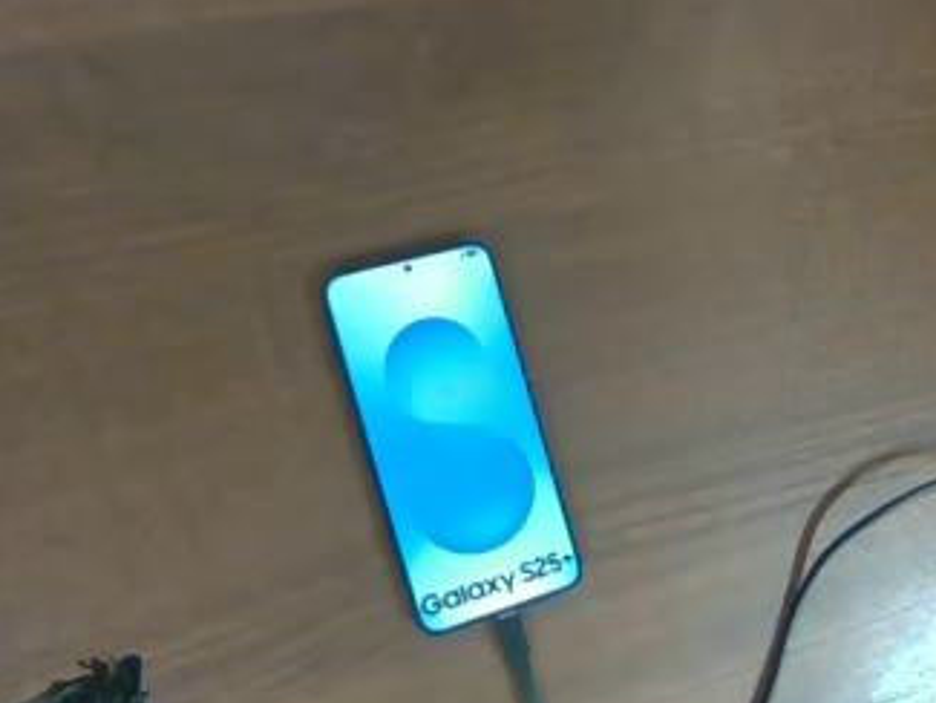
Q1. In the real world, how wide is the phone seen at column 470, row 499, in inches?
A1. Edge to edge, the phone seen at column 470, row 499 spans 2.9 in.

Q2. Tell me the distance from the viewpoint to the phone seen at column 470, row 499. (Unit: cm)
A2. The phone seen at column 470, row 499 has a depth from the camera of 40.3 cm.

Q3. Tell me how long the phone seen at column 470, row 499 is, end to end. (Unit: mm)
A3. End to end, the phone seen at column 470, row 499 spans about 156 mm.

